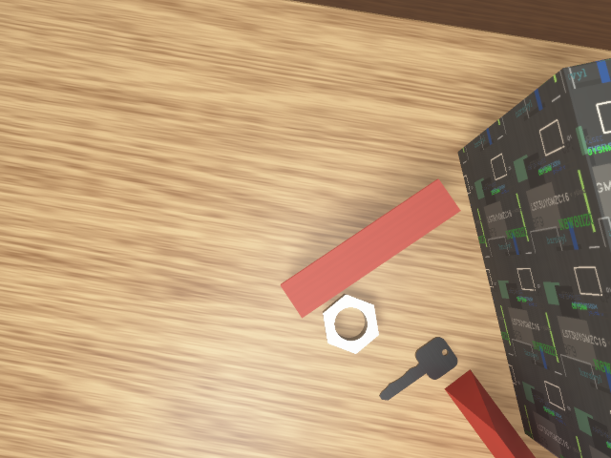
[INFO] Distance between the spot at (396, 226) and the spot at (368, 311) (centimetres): 7.4 centimetres
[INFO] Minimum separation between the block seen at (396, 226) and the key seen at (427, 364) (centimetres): 6.3 centimetres
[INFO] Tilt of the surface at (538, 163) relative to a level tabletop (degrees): 90°
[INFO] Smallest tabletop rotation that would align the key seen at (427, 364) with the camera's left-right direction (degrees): 34°
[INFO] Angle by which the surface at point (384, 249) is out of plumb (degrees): 90°
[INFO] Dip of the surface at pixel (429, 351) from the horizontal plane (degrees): 0°
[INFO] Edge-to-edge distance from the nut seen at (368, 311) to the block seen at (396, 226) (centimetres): 0.7 centimetres
